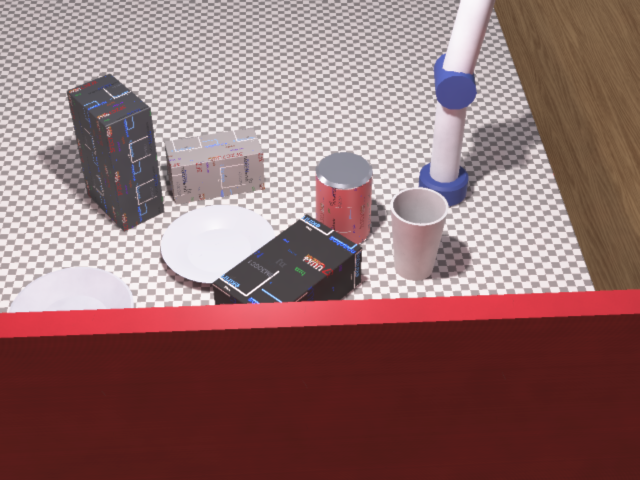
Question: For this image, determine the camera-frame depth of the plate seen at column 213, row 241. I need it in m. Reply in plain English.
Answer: The scene depth at the plate seen at column 213, row 241 is 1.33 metres.

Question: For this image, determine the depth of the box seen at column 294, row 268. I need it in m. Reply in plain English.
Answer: The scene depth at the box seen at column 294, row 268 is 1.20 metres.

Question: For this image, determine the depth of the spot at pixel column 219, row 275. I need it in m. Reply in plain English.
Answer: The scene depth at the spot at pixel column 219, row 275 is 1.27 metres.

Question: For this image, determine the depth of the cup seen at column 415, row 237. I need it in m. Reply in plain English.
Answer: The scene depth at the cup seen at column 415, row 237 is 1.22 metres.

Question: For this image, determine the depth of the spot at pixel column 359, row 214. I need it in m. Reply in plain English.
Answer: The scene depth at the spot at pixel column 359, row 214 is 1.29 metres.

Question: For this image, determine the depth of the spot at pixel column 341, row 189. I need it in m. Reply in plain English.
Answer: The scene depth at the spot at pixel column 341, row 189 is 1.25 metres.

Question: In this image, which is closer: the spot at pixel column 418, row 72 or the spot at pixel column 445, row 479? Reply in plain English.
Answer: Checking the spot at pixel column 418, row 72 against the spot at pixel column 445, row 479, the one with less depth is the spot at pixel column 445, row 479.

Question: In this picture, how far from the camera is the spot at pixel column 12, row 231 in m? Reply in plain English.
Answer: The range from the camera to the spot at pixel column 12, row 231 is 1.35 metres.

